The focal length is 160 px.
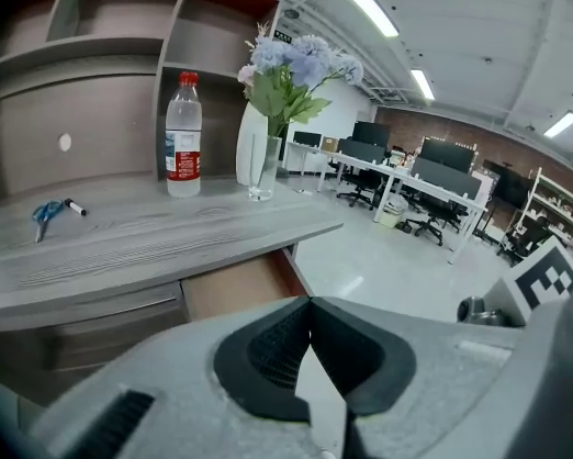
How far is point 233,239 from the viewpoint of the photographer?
21.6 centimetres

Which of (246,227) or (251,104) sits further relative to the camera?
(251,104)

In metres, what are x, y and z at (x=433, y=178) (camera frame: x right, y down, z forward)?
(1.680, -0.572, 1.410)

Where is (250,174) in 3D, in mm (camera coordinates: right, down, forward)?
(-76, -115, 334)

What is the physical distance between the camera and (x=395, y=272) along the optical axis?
4.209ft

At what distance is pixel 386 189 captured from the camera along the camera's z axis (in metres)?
1.920

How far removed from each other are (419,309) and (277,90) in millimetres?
1485

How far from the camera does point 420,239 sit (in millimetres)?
1899

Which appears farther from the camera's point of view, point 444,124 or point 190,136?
point 444,124

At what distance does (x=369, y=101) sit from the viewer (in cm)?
388.5

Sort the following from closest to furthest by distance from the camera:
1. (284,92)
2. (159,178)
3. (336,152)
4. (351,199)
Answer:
(284,92) < (159,178) < (336,152) < (351,199)

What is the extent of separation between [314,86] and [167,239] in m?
0.280

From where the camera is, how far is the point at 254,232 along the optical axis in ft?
0.779

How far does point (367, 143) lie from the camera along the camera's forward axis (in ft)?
6.825

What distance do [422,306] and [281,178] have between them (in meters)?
3.113

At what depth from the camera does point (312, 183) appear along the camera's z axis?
11.067ft

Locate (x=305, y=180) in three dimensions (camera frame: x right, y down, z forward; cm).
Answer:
(41.2, -108.3, 352.8)

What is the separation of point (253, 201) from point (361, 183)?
2683mm

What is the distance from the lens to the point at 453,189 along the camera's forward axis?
4.090 feet

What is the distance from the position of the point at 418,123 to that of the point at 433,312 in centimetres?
512.7

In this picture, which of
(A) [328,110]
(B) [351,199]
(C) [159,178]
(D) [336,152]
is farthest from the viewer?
(A) [328,110]

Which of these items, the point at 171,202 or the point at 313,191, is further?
the point at 313,191

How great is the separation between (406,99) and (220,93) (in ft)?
18.439
